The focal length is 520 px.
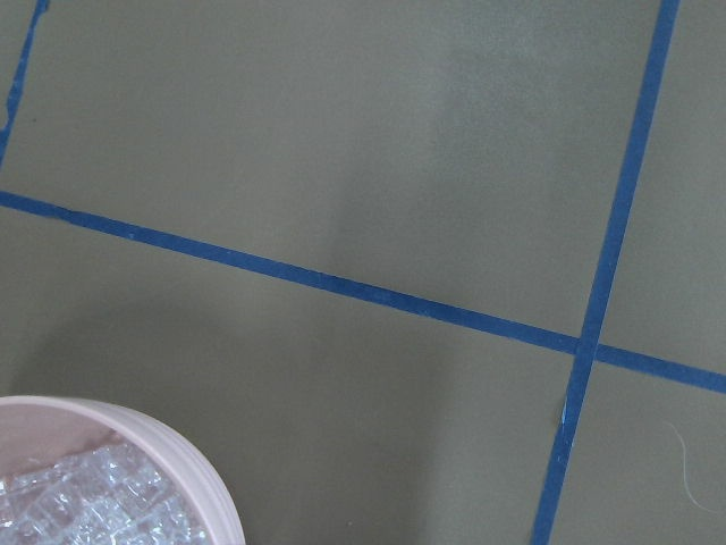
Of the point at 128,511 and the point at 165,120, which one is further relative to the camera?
the point at 165,120

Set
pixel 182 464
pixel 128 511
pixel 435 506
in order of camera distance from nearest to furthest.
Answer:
pixel 182 464
pixel 128 511
pixel 435 506

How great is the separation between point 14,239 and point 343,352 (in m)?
0.238

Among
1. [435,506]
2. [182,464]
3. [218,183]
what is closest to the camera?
[182,464]

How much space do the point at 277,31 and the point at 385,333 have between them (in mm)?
206

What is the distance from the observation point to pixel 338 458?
0.315 m

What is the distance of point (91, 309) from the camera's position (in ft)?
1.124

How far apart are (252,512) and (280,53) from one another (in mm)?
288

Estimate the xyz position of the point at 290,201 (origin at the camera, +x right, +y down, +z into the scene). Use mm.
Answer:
(-46, -44, 330)

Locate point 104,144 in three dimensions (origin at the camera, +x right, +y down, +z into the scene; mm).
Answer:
(-173, -84, 350)

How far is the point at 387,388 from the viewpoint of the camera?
314 millimetres

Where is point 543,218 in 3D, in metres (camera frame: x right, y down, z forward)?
(0.106, -0.031, 0.309)

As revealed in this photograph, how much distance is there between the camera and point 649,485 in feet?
0.956

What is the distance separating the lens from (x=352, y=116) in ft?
1.078

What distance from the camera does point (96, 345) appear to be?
34.0 cm

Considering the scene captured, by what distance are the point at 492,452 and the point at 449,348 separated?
0.064m

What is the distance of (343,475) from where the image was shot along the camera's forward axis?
1.031 ft

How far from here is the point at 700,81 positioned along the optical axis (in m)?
0.303

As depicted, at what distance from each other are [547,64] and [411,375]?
0.203m

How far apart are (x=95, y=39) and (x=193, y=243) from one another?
0.523 ft

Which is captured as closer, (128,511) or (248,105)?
(128,511)

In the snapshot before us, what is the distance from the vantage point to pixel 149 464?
296mm

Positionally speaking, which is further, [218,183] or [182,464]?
[218,183]
